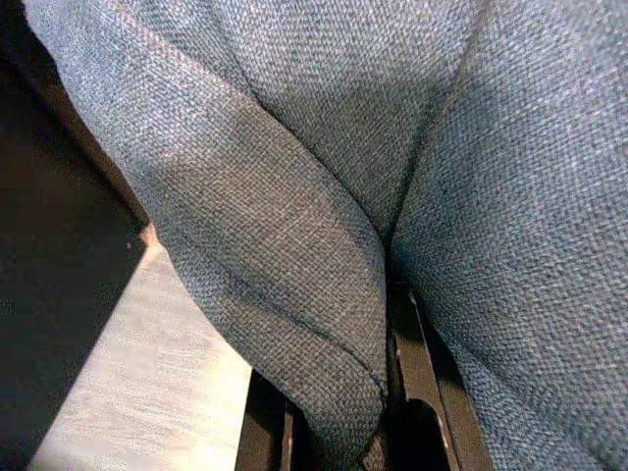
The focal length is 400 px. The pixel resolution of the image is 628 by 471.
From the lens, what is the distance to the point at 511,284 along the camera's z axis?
0.204ft

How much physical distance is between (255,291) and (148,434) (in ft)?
2.41

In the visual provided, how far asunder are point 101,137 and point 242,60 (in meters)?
0.03

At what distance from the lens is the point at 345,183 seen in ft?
0.26

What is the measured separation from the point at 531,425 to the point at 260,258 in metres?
0.05

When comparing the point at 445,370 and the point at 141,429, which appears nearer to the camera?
the point at 445,370

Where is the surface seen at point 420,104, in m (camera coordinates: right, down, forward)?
(0.017, -0.022, 0.068)

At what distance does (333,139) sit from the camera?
0.07 metres

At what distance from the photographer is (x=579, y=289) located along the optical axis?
5.7 cm

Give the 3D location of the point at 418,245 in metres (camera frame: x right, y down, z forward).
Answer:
(0.019, 0.002, 0.077)

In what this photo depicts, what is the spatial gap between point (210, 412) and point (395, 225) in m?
0.70

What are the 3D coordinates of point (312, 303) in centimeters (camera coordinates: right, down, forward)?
(-0.1, 1.1, 6.5)

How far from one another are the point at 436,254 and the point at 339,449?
1.47 inches

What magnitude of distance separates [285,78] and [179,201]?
2.9 centimetres

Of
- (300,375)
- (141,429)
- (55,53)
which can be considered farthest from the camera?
(141,429)

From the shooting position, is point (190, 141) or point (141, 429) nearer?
point (190, 141)

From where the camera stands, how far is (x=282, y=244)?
0.07m

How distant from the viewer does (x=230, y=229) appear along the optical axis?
65mm

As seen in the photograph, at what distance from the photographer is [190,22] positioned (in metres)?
0.07

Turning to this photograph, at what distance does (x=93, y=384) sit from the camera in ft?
2.29

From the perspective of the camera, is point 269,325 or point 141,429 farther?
point 141,429

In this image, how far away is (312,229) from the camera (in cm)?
6.7

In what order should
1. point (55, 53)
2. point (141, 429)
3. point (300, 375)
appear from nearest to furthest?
point (300, 375) < point (55, 53) < point (141, 429)
